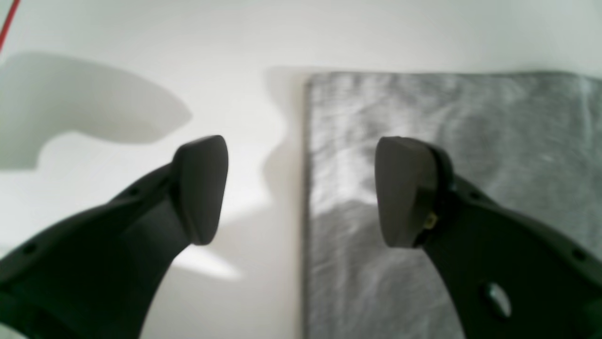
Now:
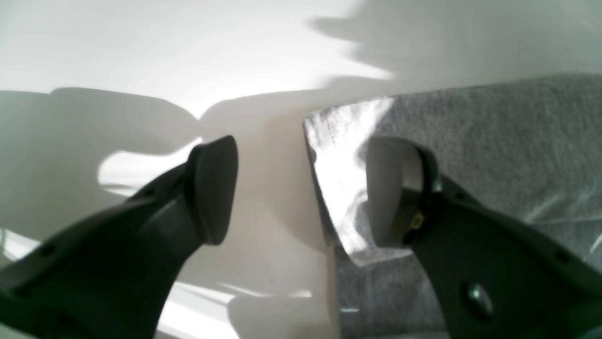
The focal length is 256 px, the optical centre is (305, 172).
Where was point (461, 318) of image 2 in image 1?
on the gripper
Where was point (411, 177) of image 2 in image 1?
moved
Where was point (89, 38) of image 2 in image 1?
[10, 207]
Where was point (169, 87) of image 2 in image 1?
hidden
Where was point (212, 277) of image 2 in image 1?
out of view
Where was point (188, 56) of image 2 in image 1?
hidden
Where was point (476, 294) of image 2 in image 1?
on the gripper
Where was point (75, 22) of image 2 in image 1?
out of view
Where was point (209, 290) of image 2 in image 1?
out of view
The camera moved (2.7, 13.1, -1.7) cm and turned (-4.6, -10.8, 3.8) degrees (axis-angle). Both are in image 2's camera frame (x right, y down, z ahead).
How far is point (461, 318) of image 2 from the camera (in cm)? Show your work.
Same point in image 1: it moves with the camera, so can't triangulate
Depth by eye ≈ 6.8 cm
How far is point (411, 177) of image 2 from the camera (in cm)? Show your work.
Same point in image 1: it moved, so can't triangulate
Depth by eye ≈ 7.5 cm
